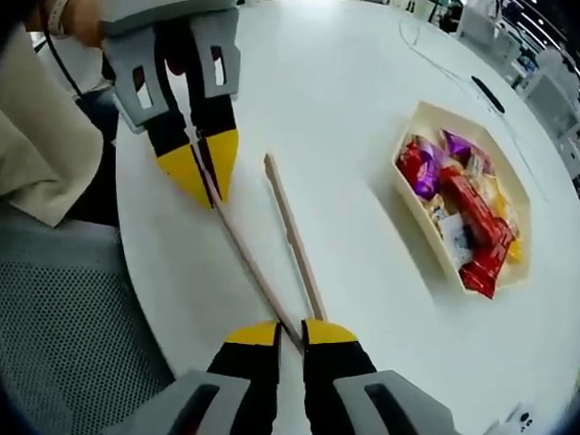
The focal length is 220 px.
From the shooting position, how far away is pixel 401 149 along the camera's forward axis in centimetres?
15.3

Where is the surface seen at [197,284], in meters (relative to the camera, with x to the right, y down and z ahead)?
(-0.068, 0.049, 0.144)

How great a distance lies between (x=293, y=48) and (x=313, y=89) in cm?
12.7

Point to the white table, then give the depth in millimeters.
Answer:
[360,89], 225 millimeters

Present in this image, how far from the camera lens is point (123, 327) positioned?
12.8 cm

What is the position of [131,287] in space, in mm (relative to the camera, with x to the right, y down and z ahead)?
(-146, 64, 153)

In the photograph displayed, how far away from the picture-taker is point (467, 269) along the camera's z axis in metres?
0.122

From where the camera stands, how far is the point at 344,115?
205 millimetres

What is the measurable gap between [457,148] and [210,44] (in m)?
0.239

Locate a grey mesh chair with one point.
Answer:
[52, 335]

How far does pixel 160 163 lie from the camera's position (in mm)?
104

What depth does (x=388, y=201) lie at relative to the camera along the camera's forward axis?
16.9 cm

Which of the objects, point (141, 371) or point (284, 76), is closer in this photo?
point (141, 371)

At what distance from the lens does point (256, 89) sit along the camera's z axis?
0.221 meters

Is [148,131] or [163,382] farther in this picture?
[163,382]

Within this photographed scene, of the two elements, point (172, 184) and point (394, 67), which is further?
point (394, 67)

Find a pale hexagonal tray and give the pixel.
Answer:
(412,207)

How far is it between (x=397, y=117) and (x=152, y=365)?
353mm

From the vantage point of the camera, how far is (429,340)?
12.6cm

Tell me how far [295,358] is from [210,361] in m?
0.061
